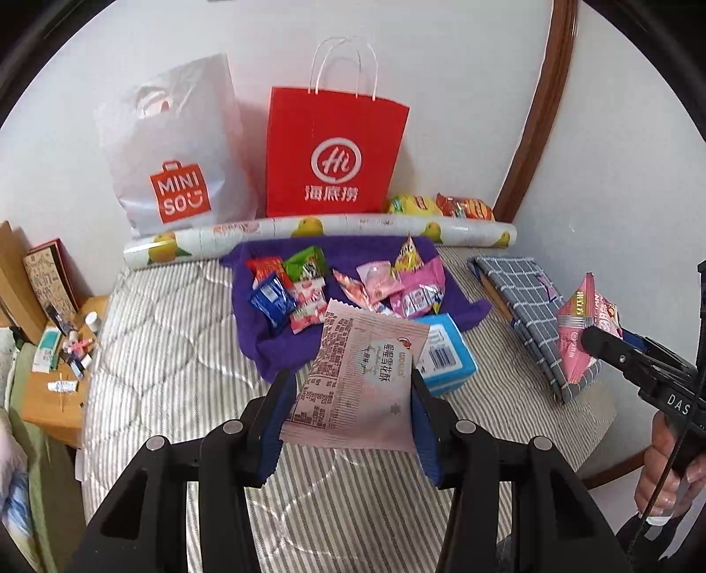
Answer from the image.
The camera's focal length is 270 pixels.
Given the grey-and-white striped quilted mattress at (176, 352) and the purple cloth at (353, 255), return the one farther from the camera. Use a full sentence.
In terms of distance to the camera, between the grey-and-white striped quilted mattress at (176, 352) and the purple cloth at (353, 255) the larger belongs to the purple cloth.
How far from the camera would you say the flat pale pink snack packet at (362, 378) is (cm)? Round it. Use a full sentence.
The z-distance from the camera to the flat pale pink snack packet at (362, 378) is 10 cm.
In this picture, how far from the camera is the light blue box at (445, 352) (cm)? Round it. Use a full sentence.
Looking through the camera, the light blue box at (445, 352) is about 30 cm away.
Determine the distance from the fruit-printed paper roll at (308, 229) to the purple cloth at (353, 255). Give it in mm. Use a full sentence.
As the crow flies, the fruit-printed paper roll at (308, 229) to the purple cloth at (353, 255) is 93 mm.
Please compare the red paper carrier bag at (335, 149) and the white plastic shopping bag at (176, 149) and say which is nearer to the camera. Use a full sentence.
Checking the red paper carrier bag at (335, 149) against the white plastic shopping bag at (176, 149), the one with less depth is the white plastic shopping bag.
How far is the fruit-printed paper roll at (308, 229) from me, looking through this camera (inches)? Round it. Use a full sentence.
In camera coordinates, the fruit-printed paper roll at (308, 229) has a depth of 17 in.
